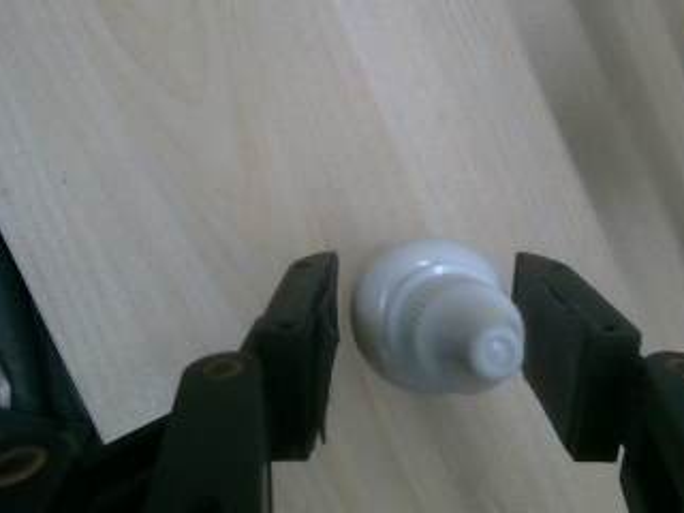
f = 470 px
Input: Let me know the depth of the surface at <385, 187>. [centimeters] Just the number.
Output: 13.6
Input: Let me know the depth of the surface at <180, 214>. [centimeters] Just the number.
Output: 13.5
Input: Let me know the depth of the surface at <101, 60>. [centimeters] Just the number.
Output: 13.5
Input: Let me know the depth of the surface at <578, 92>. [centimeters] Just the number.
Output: 13.7
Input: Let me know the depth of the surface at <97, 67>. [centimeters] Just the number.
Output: 13.5
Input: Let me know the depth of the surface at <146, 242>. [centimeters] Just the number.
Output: 13.5
